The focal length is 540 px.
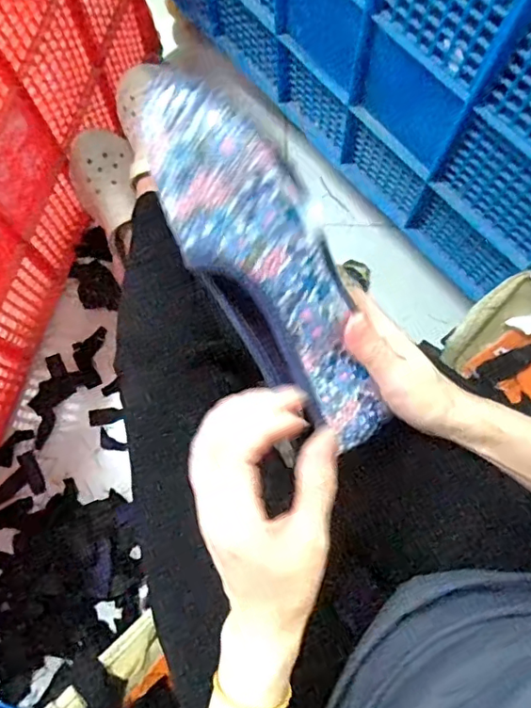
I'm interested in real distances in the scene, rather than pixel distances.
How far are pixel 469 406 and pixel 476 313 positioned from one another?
0.138m

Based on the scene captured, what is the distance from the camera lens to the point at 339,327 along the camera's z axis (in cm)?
33.5

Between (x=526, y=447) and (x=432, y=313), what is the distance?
533 mm

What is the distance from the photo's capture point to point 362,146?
76.9cm

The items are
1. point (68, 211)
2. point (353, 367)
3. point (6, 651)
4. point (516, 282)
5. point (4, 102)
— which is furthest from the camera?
point (68, 211)

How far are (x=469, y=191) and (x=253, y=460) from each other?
0.502 meters

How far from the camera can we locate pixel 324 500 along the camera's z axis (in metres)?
0.292

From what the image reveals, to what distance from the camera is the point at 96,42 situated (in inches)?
32.03

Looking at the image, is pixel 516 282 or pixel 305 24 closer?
pixel 516 282

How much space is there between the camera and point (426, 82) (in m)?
0.565

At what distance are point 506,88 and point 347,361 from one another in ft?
1.091

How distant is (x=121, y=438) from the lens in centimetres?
85.0

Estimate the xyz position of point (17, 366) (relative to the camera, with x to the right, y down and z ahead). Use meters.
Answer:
(-0.382, 0.020, 0.832)

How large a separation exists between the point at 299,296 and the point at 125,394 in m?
0.605

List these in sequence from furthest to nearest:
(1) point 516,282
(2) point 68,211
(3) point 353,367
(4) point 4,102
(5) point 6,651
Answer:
1. (2) point 68,211
2. (5) point 6,651
3. (4) point 4,102
4. (1) point 516,282
5. (3) point 353,367

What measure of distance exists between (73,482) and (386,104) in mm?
683

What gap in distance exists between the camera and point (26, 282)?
80.2cm

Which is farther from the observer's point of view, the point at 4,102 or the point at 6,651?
the point at 6,651

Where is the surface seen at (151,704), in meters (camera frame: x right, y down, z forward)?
(-0.097, 0.298, 0.459)

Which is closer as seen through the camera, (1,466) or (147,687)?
(147,687)

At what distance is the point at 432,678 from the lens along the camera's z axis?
35.4cm

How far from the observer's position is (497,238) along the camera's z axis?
65.9cm

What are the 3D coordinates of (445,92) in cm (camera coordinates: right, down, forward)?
(18.5, -26.8, 55.6)
